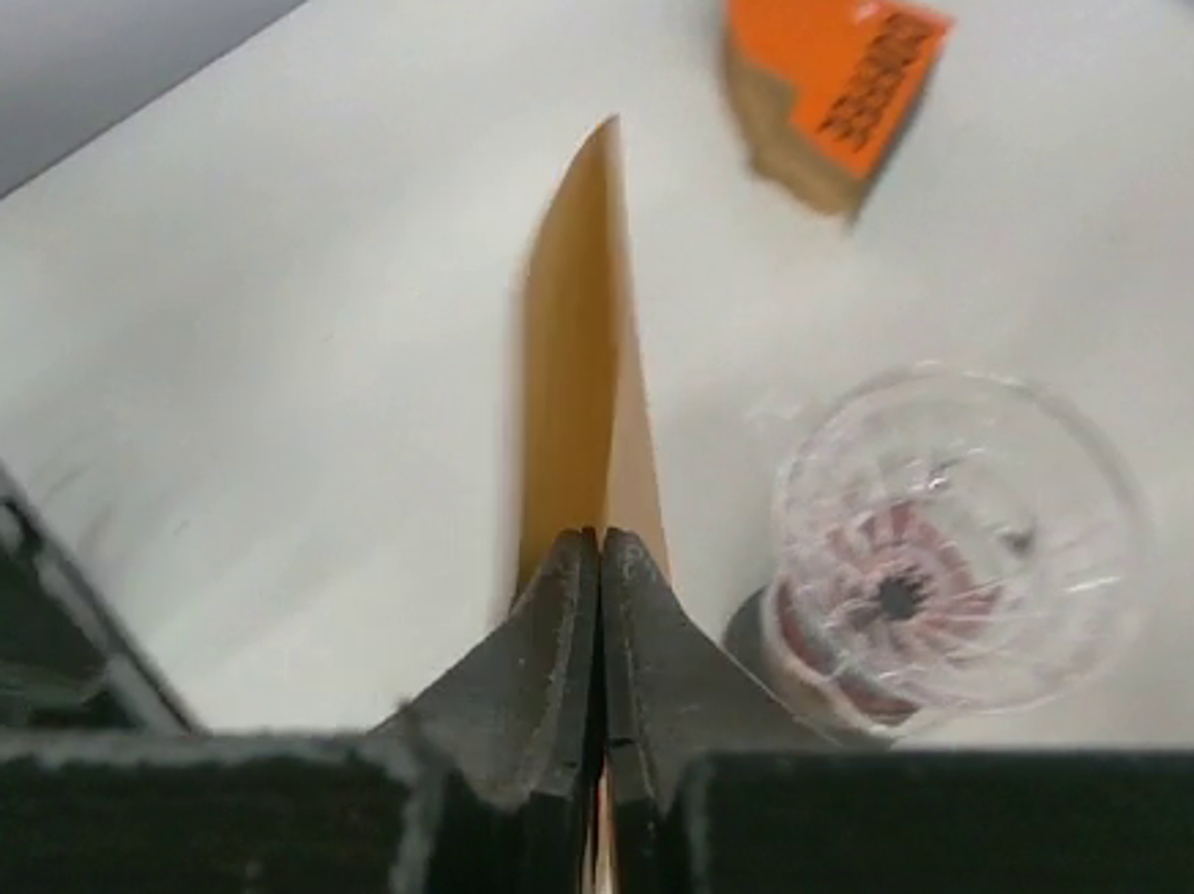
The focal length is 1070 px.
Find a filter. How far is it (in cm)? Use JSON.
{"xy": [957, 518], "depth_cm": 35.7}
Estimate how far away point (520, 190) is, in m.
0.598
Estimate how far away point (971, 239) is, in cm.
58.9
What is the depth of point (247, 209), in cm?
59.2
